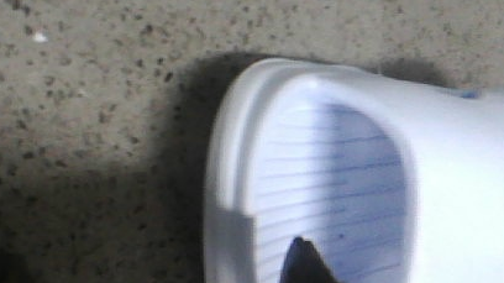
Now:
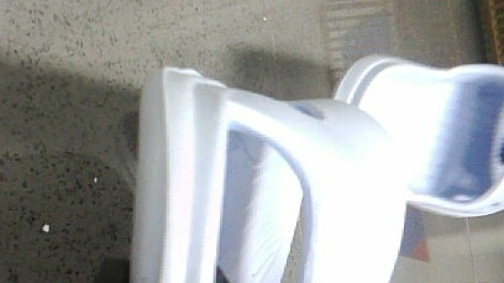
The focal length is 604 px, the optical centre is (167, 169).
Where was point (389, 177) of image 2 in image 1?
out of view
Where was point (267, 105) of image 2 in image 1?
moved
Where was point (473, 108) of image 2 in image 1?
out of view
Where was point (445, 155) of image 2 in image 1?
out of view
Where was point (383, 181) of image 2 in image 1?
out of view
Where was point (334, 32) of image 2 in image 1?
out of view
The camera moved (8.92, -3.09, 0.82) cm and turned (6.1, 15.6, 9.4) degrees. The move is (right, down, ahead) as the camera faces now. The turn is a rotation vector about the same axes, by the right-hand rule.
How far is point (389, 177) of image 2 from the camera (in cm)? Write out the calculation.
Match in image 1: out of view, so can't triangulate
Estimated depth ≈ 20.6 cm
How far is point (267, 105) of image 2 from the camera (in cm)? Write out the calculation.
Match in image 1: it moved, so can't triangulate
Estimated depth ≈ 15.2 cm
